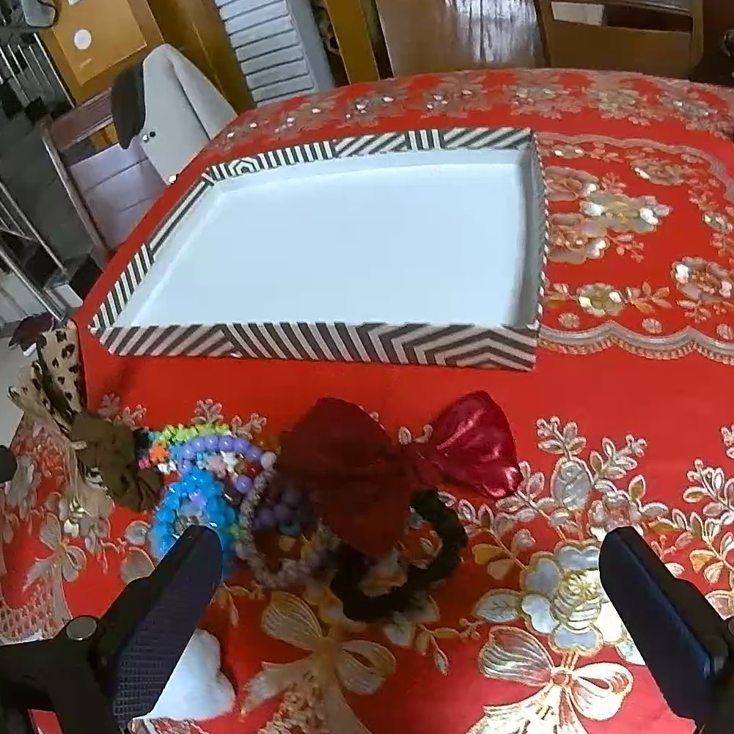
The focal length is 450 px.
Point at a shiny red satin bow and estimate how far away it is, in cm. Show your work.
Pixel: (472, 438)
Edges: (310, 497), (499, 406)
Apparent size = √((499 - 310)² + (497 - 406)²) = 210 px
Physical size ≈ 9.7 cm
Depth = focal length × physical size / apparent size = 450 × 9.7 / 210 = 20.8 cm
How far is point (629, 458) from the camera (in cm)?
20.1
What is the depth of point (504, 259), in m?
0.284
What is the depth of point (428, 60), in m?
0.820
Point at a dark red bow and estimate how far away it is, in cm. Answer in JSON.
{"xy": [355, 468], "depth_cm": 19.2}
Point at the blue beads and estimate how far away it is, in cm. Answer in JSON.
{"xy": [194, 506], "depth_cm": 22.7}
